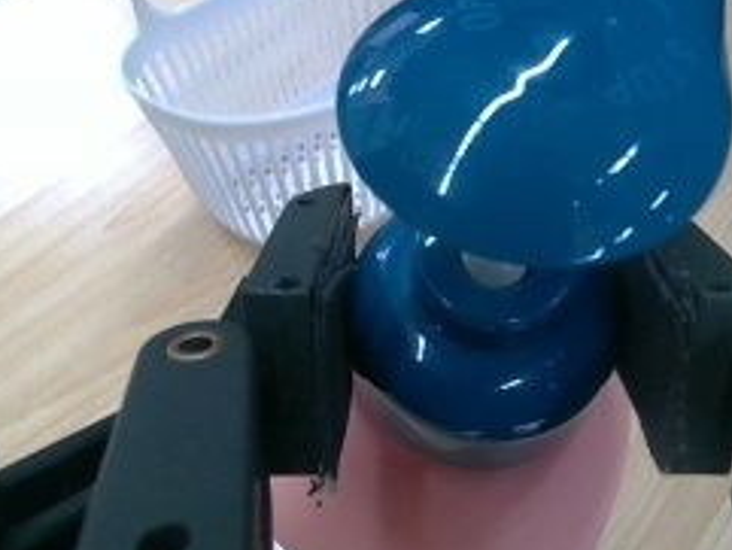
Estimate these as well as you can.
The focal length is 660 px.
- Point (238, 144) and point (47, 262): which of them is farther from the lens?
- point (47, 262)
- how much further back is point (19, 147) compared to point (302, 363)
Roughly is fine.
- roughly 300 millimeters
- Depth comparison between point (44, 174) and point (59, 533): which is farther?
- point (44, 174)
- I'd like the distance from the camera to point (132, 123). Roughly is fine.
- roughly 383 millimeters
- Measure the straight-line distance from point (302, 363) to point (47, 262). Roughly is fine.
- roughly 299 millimeters
